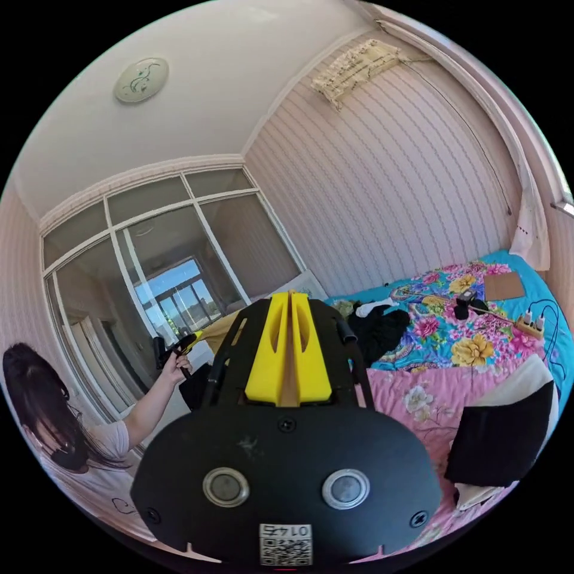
(1) How much further from the camera does the spot at pixel (275, 198) appear to be than the spot at pixel (417, 225)?
Solution: approximately 1.00 m
(2) Determine whether the spot at pixel (212, 158) is located at a distance greater than 4 m from the camera.
Solution: no
(3) Can you tell me whether the spot at pixel (291, 198) or the spot at pixel (356, 301) is closer to the camera?
Solution: the spot at pixel (356, 301)
(4) Estimate the distance that separates the spot at pixel (417, 225) and the spot at pixel (423, 257).
Solution: approximately 0.34 m
(5) Estimate how far from the lens the spot at pixel (423, 257) is.
Solution: approximately 1.40 m
(6) Report the depth value at the spot at pixel (354, 307).
Solution: approximately 1.65 m
(7) How long would a straight line from the spot at pixel (291, 198) to the spot at pixel (354, 307) be?
Solution: approximately 1.68 m
(8) Could you work out the distance between the spot at pixel (356, 301) and the spot at pixel (212, 158)?
Solution: approximately 2.81 m
